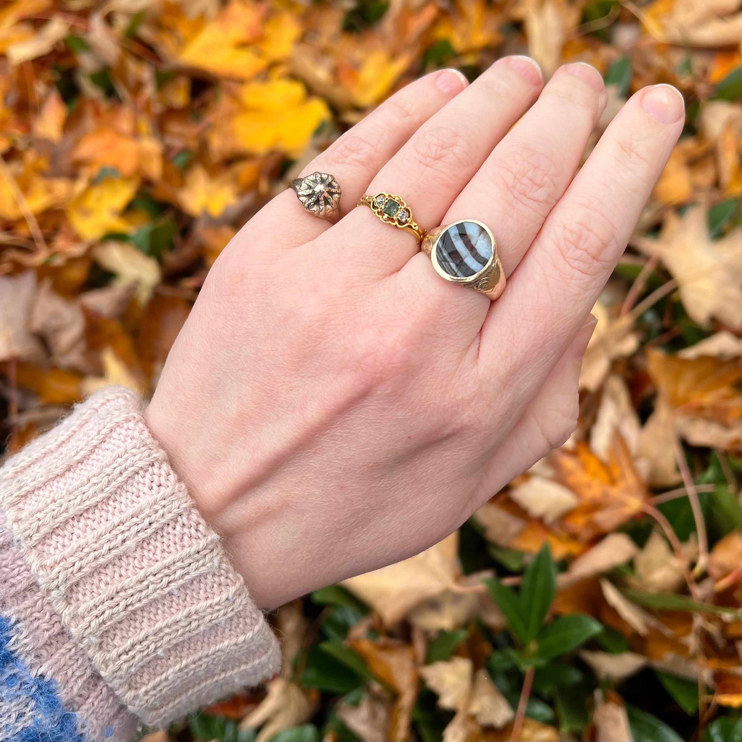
Q1. Range to the black and white banded stone at 464,249? Tell me briefly.
A1. It's 23.5 cm away.

Q2. What width must the gripper clear to close on the black and white banded stone at 464,249? Tell me briefly.
A2. Maybe 1.3 cm.

